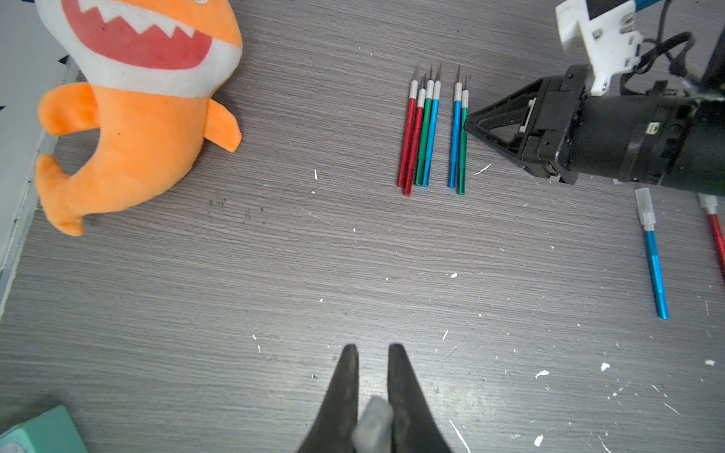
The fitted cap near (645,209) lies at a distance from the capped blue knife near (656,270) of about 6.7cm.
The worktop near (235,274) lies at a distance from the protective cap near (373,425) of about 21.9cm.
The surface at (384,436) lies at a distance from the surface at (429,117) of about 27.6cm.
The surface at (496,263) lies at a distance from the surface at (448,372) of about 11.6cm.
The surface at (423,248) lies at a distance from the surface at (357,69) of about 20.0cm.
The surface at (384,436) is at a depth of 6.6cm.
